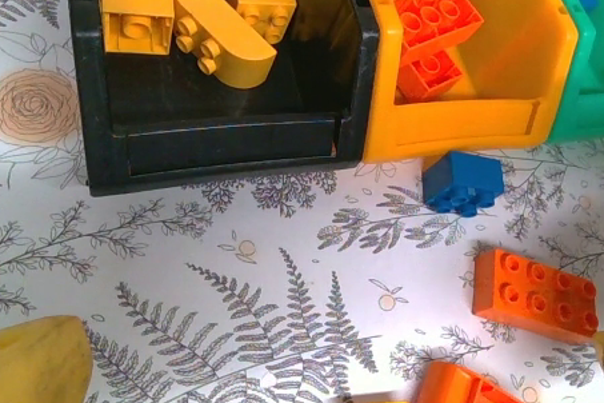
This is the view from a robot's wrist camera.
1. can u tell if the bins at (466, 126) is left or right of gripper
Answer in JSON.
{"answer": "right"}
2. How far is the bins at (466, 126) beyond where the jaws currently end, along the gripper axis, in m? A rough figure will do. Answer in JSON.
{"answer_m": 0.18}
